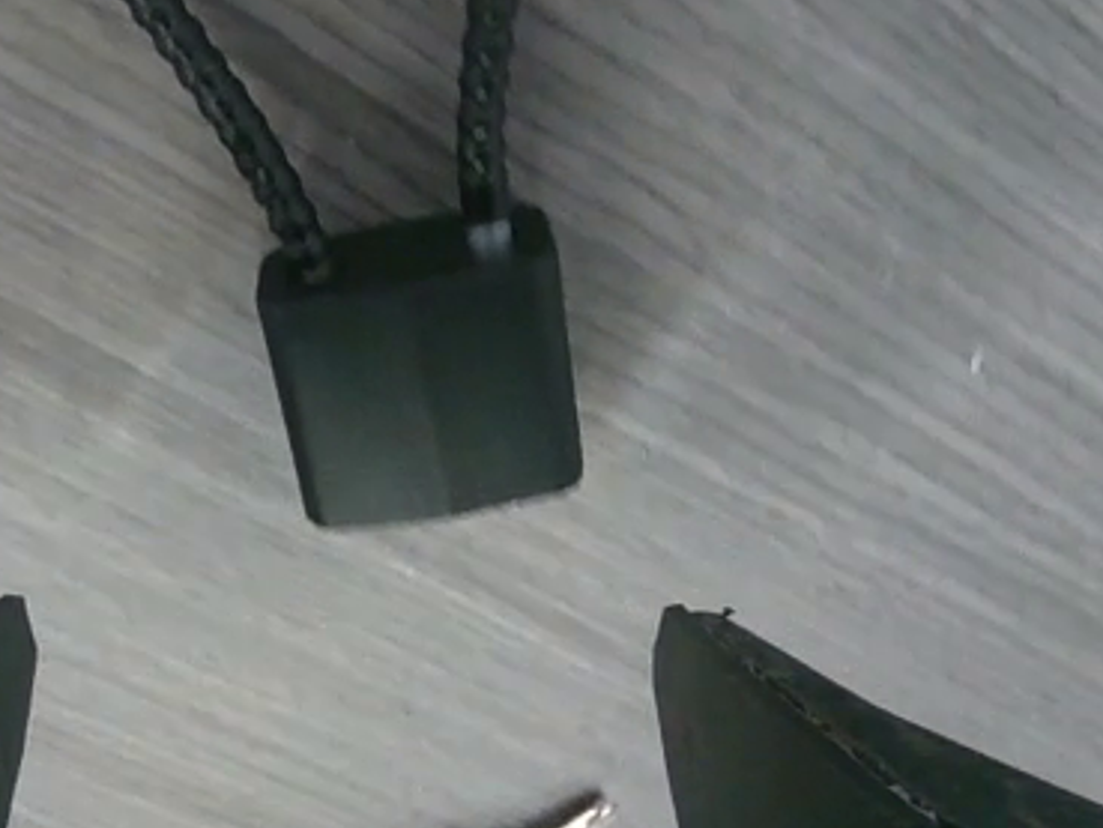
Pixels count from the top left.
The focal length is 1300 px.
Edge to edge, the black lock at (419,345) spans 3.2 centimetres.
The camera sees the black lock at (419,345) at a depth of 14.1 centimetres.
